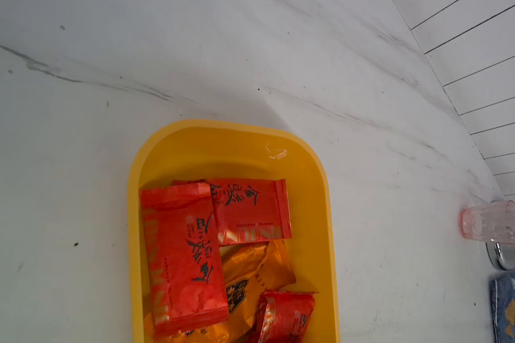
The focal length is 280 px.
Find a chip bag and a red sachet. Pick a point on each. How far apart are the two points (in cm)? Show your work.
Chip bag: at (257, 267), depth ≈ 25.6 cm
Red sachet: at (189, 297), depth ≈ 20.8 cm
Difference in the image plane ≈ 4.9 cm
Depth difference = 25.6 - 20.8 = 4.8 cm
Distance = sqrt(difference in the image plane^2 + depth difference^2) = sqrt(4.9^2 + 4.8^2) = 6.9 cm
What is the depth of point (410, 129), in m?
0.48
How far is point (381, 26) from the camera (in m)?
0.45
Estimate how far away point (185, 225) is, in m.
0.22
